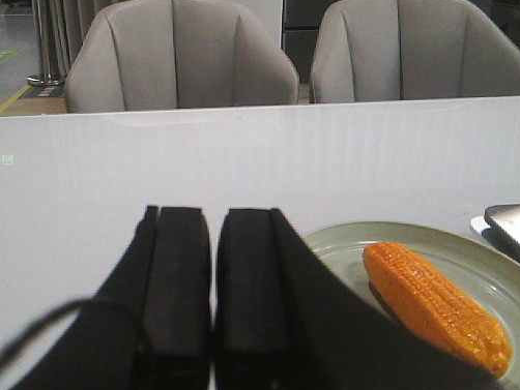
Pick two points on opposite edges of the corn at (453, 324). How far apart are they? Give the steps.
Actual size ≈ 12.6 cm
Opposite edges: (365, 249), (507, 370)
Size in pixels = √((507 − 365)² + (370 − 249)²) = 187 px
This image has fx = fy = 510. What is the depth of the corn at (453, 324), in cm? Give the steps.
Distance from the camera = focal length × actual size ÷ size in pixels = 510 × 12.6 ÷ 187 = 34.4 cm
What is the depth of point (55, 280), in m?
0.437
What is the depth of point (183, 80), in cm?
117.1
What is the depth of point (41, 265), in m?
0.461
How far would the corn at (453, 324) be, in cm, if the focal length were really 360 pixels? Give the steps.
Distance from the camera = focal length × actual size ÷ size in pixels = 360 × 12.6 ÷ 187 = 24.3 cm
